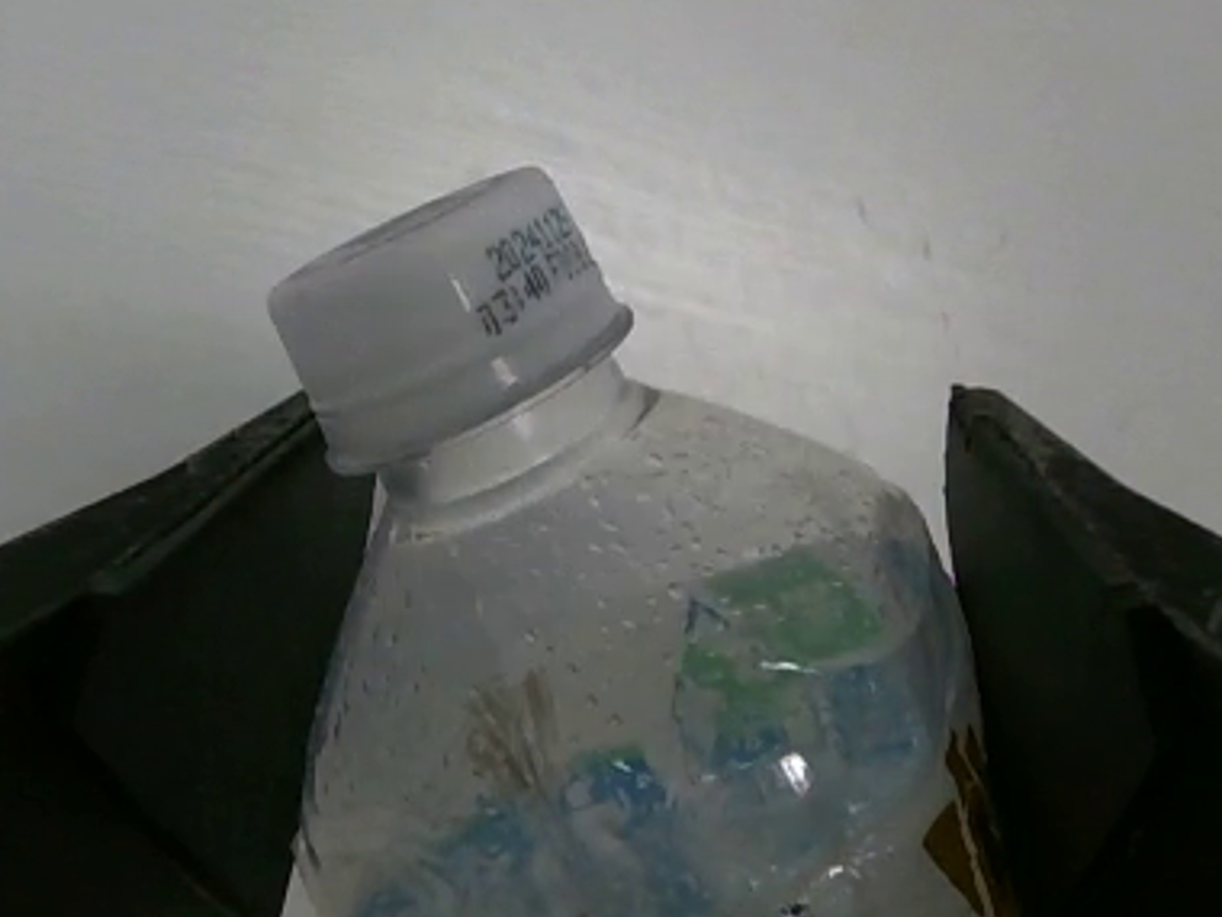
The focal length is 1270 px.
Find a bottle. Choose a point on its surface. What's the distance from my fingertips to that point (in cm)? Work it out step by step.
Where the fingertips would meet: pixel (657, 415), depth ≈ 14.9 cm
Bottle: pixel (651, 757), depth ≈ 9.2 cm
Forward = object depth - fingertip depth = 9.2 - 14.9 = -5.7 cm
Right of the fingertips ≈ 0.2 cm
Down from the fingertips ≈ 1.9 cm
Distance = √(forward² + right² + down²) = √((-5.7)² + 0.2² + 1.9²) = 6.0 cm
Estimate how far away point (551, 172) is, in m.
0.282
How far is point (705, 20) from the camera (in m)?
0.288
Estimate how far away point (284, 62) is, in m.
0.274
